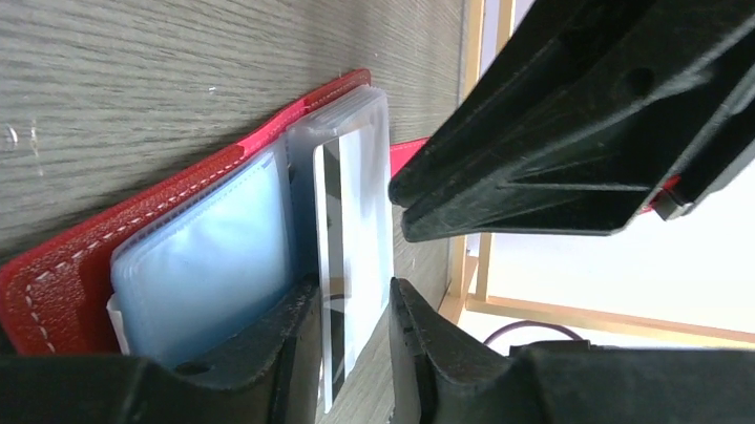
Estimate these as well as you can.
Input: With respect to the gripper, is the leather at column 51, row 285 located on the left or on the right? Reply in plain English.
Output: Easy: left.
